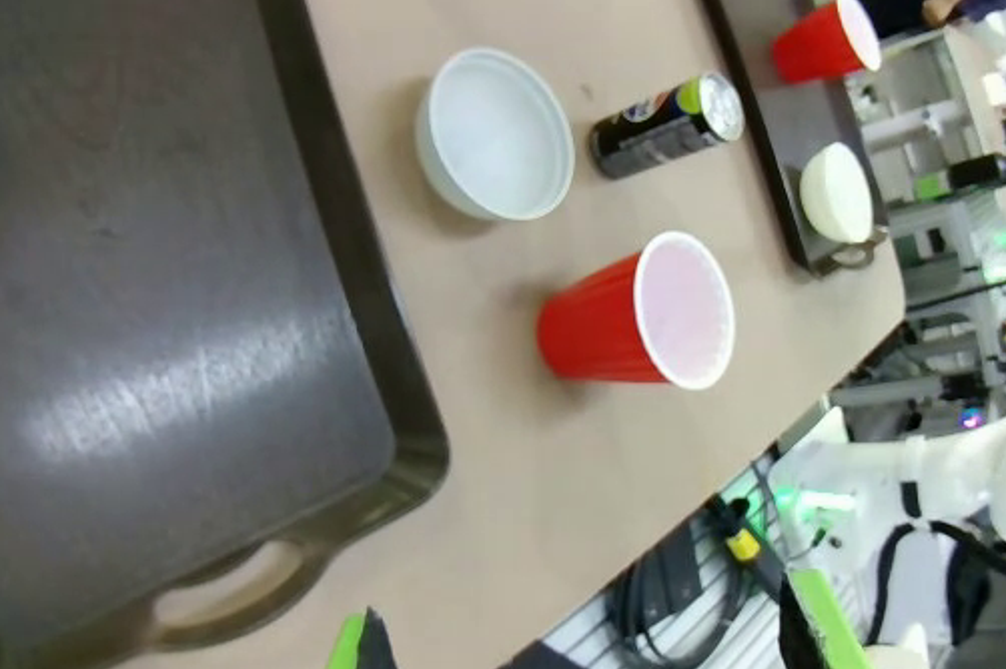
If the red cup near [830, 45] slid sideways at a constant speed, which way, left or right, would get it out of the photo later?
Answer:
Left
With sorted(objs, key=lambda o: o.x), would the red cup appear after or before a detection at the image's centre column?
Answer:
After
